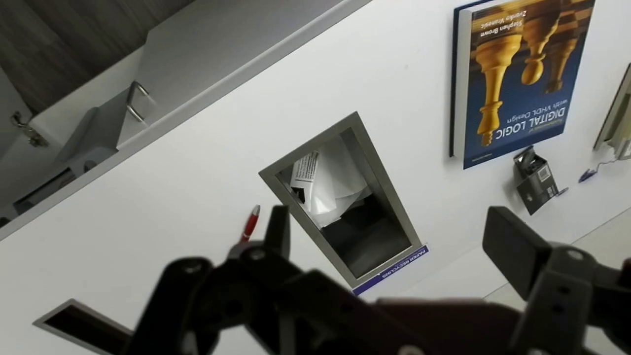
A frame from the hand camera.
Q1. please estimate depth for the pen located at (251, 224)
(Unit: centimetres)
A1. 55.3 centimeters

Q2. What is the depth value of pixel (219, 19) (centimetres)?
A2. 75.4 centimeters

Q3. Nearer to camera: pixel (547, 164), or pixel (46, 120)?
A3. pixel (547, 164)

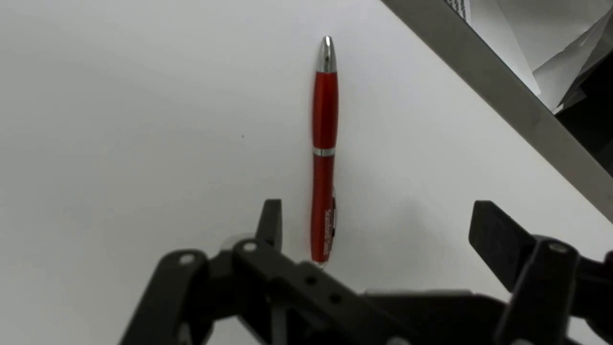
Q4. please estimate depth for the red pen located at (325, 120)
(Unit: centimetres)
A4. 17.4 centimeters

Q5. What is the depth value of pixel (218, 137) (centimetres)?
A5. 17.9 centimeters

